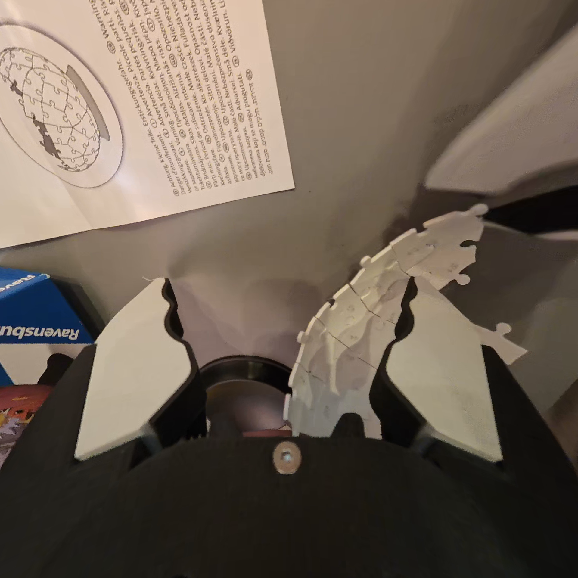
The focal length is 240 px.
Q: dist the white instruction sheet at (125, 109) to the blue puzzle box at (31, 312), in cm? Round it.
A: I'd say 10 centimetres.
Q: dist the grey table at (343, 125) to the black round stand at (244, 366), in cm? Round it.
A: I'd say 15 centimetres.
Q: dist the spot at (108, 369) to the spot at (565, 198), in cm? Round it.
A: I'd say 15 centimetres.
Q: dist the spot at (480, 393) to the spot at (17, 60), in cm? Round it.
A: I'd say 19 centimetres.
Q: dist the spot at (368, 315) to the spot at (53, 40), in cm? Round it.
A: I'd say 17 centimetres.
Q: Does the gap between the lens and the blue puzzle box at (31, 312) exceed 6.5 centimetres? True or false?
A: true
